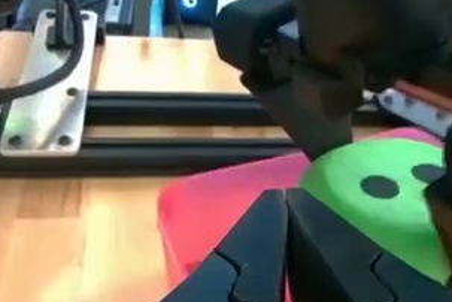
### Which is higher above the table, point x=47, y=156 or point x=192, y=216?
point x=192, y=216

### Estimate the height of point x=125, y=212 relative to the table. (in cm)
0.0

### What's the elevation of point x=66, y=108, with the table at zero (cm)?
2.5

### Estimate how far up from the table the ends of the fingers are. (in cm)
17.6

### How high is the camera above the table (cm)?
25.9

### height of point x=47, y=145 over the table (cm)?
2.4

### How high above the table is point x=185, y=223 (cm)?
5.6

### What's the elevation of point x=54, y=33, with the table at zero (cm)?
3.0

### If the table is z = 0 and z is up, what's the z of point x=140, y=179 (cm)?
0.0

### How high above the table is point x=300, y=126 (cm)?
11.1

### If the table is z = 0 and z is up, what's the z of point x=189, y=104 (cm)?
2.0

